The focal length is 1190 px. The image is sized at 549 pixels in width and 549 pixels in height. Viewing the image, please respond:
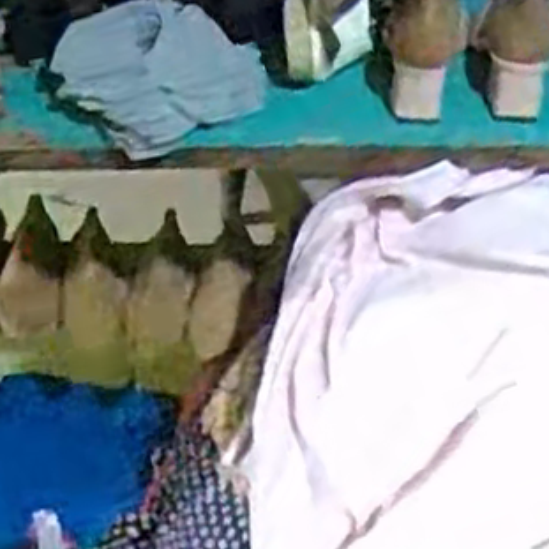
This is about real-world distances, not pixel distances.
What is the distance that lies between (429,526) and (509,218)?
371 mm

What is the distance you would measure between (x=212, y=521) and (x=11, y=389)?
510 millimetres

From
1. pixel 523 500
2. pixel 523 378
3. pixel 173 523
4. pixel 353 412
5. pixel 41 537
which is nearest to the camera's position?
pixel 523 500

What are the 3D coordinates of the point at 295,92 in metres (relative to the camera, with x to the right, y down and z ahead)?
(0.021, -0.184, 1.199)

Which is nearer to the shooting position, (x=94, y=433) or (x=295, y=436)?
(x=295, y=436)

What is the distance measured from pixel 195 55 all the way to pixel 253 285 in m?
0.37

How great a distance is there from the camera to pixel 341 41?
3.951ft

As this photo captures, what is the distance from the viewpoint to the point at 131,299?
1.53m

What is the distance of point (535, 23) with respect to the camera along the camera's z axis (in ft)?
4.10

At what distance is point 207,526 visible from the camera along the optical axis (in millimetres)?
1217

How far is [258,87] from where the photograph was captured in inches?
46.30

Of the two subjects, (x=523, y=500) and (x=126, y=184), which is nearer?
(x=523, y=500)

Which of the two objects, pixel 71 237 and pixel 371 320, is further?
pixel 71 237

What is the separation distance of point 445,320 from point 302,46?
0.31 m

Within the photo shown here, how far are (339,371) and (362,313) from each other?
6.3 centimetres

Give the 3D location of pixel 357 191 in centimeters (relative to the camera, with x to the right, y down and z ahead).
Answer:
(8.4, -8.5, 121.5)

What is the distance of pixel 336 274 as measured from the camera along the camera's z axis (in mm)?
1200

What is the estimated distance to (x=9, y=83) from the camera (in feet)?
3.78

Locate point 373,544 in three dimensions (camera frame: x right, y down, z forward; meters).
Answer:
(0.080, 0.221, 0.992)

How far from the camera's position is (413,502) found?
0.99 m

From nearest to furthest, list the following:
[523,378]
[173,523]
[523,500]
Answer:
[523,500], [523,378], [173,523]

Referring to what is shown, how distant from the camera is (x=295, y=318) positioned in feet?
3.82

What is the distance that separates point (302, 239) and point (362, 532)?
31.1 centimetres
